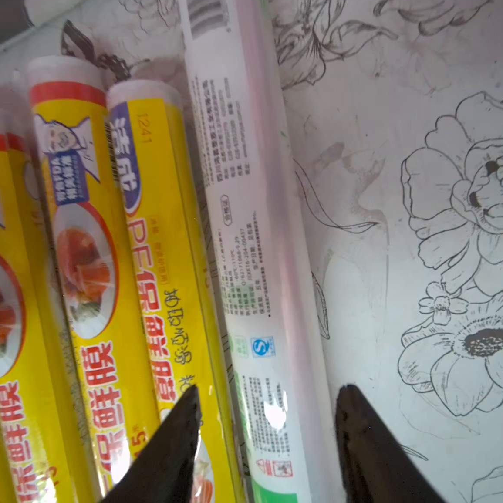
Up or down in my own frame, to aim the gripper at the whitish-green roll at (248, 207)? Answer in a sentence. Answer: In the gripper's frame, the vertical direction toward the whitish-green roll at (248, 207) is up.
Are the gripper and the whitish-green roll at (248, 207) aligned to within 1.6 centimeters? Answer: Nope
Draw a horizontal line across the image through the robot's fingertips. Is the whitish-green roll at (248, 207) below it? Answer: Nope.
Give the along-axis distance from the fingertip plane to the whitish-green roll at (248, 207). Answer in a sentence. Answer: The approach-axis offset between the TCP and the whitish-green roll at (248, 207) is 0.067 meters.
